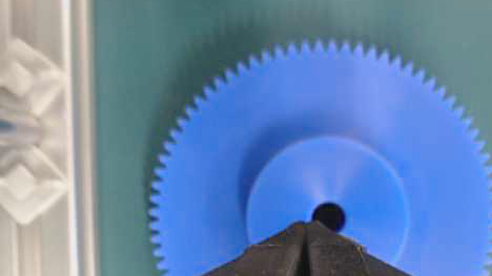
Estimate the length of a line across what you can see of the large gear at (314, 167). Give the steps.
Physical span ≈ 12.4 cm
Edges: (159, 161), (491, 175)
Span in pixels = √((491 − 159)² + (175 − 161)²) = 332 px
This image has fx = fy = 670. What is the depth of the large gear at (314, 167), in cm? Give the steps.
Distance from the camera = focal length × physical span ÷ span in pixels = 670 × 12.4 ÷ 332 = 25.0 cm
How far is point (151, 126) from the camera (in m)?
0.255
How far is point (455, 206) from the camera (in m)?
0.251
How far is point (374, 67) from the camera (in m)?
0.250
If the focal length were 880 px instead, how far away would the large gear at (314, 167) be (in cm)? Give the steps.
Distance from the camera = focal length × physical span ÷ span in pixels = 880 × 12.4 ÷ 332 = 32.9 cm
